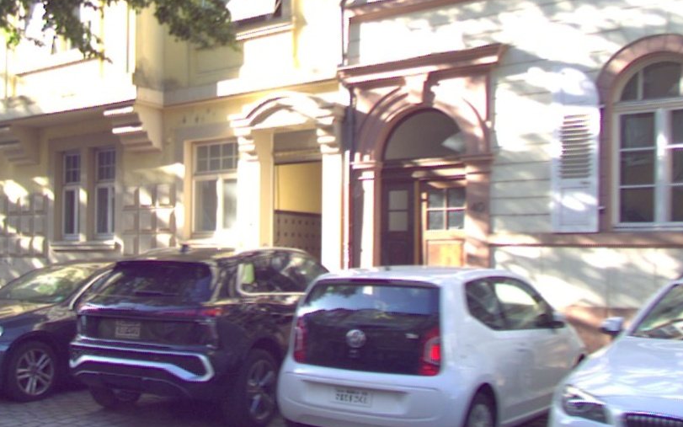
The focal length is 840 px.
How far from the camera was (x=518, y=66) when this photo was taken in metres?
12.3

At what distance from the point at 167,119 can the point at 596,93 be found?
24.8ft

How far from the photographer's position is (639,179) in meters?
11.7

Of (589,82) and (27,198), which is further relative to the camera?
(27,198)

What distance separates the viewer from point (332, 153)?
537 inches

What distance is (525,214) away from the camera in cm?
1216

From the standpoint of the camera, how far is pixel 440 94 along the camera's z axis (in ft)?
41.9

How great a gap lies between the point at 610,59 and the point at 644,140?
1095 millimetres

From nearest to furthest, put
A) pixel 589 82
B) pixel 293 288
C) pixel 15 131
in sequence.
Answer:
1. pixel 293 288
2. pixel 589 82
3. pixel 15 131

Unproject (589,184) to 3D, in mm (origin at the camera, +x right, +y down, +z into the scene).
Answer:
(3126, -357, 11718)

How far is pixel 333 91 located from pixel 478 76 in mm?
2413

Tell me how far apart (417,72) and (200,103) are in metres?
4.29

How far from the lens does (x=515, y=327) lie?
696 centimetres

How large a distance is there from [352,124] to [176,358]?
285 inches

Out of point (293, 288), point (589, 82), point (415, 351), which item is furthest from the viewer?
point (589, 82)

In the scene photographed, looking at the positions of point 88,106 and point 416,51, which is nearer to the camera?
point 416,51

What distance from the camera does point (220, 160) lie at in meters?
15.3

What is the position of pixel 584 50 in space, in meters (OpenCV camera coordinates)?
(3.08, -2.05, 11.85)

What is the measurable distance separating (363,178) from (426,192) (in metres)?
0.98

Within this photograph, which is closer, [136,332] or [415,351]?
[415,351]

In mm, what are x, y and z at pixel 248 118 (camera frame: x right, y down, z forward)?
(-1565, -1553, 14120)

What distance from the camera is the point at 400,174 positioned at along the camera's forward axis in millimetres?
13334

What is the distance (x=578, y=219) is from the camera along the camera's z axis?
38.6ft
